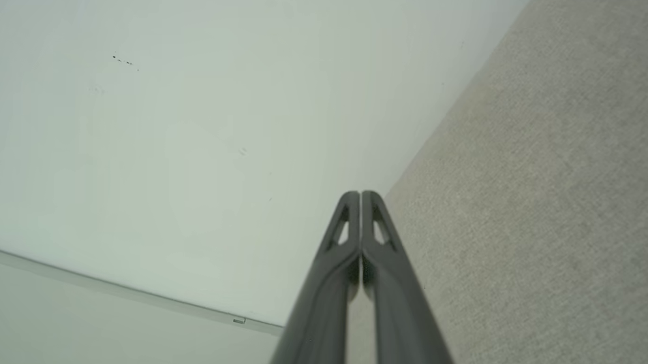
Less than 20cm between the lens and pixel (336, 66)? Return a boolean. False
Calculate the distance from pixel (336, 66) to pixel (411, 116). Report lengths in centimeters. It's about 16.6cm.
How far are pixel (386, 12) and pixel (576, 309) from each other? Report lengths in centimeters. ~49.3cm
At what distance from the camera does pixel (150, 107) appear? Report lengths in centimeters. Pixel (150, 107) sits about 60.1cm away.
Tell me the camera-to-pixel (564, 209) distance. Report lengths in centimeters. Looks like 18.7cm.
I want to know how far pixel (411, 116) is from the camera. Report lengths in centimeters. Roughly 61.3cm.
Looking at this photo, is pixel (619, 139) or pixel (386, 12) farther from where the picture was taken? Pixel (386, 12), by depth.
